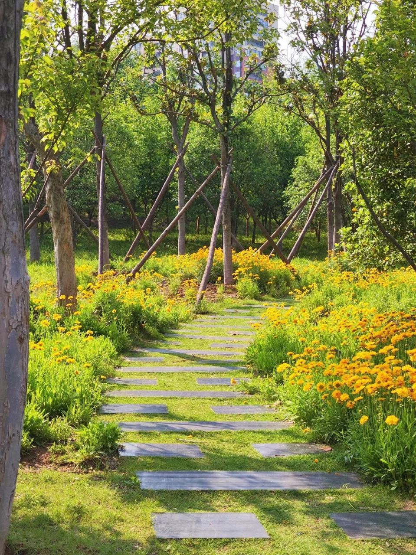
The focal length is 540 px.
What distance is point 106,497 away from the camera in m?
3.51

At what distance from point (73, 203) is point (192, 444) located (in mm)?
21842

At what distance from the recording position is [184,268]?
536 inches

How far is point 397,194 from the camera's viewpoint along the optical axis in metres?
7.73

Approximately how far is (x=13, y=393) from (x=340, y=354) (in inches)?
171

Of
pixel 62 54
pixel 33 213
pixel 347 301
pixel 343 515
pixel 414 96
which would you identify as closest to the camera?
pixel 343 515

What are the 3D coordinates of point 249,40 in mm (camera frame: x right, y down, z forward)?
(946, -5387, 12352)

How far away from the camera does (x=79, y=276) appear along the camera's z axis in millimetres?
13031

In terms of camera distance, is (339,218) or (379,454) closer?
(379,454)

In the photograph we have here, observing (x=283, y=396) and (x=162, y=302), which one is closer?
(x=283, y=396)

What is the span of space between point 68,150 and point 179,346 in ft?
60.6

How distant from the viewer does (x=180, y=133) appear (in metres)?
32.5

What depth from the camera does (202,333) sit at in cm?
896

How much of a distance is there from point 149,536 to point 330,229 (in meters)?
14.3

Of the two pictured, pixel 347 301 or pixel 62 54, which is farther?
pixel 347 301

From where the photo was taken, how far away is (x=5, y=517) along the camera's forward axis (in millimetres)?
2498

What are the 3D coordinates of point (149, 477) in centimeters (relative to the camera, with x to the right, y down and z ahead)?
(-42, 141, 383)

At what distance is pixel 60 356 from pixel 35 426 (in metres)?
1.18

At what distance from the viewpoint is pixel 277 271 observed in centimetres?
1305

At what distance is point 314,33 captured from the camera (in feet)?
38.8

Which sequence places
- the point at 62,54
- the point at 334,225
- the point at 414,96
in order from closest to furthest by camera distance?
the point at 414,96 → the point at 62,54 → the point at 334,225

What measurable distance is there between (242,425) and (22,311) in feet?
9.72

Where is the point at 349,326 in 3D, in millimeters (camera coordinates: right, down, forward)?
(1518, 529, 5836)
